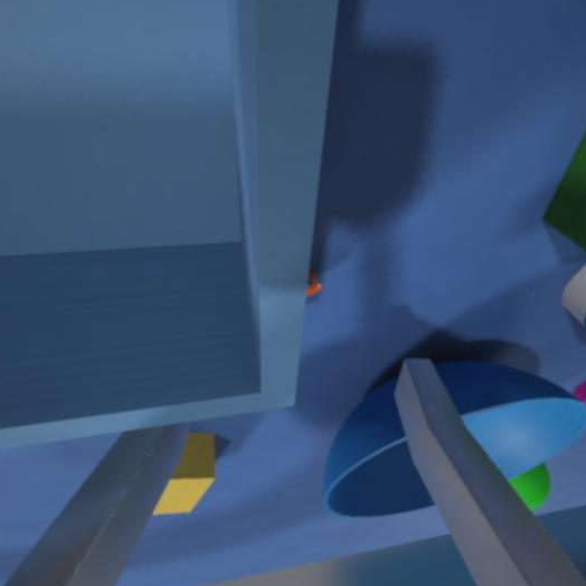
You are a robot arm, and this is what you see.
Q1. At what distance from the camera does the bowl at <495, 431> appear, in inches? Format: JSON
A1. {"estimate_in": 8.9}

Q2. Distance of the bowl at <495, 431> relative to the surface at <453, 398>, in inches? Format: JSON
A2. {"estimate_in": 4.7}

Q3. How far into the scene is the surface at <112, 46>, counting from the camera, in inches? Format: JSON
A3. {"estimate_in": 2.8}

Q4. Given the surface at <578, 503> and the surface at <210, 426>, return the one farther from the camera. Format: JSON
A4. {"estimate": "surface at <578, 503>"}

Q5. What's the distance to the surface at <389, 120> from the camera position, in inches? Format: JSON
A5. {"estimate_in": 3.8}

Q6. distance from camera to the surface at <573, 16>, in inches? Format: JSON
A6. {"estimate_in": 3.4}

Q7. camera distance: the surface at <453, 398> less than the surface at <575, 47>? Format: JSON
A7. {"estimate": false}

